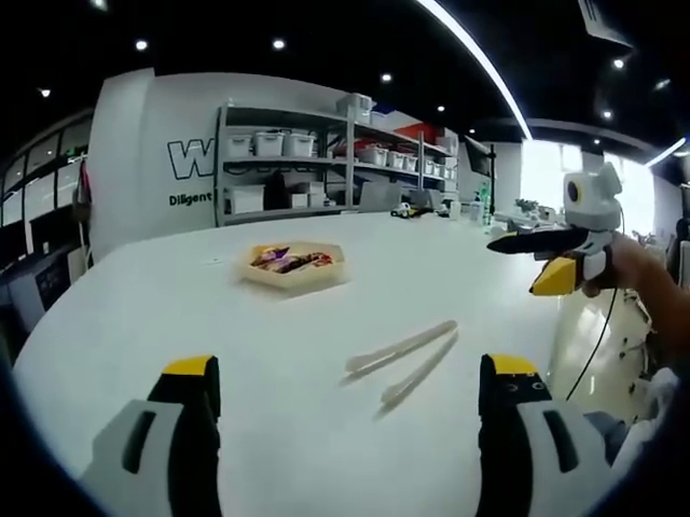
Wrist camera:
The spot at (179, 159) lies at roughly 1798 millimeters from the camera.
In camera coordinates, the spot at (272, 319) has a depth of 261 millimeters.
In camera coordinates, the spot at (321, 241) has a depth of 673 millimeters.
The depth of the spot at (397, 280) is 390 millimeters.
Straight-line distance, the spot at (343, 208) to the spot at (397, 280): 2217 millimeters.
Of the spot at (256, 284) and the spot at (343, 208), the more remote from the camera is the spot at (343, 208).
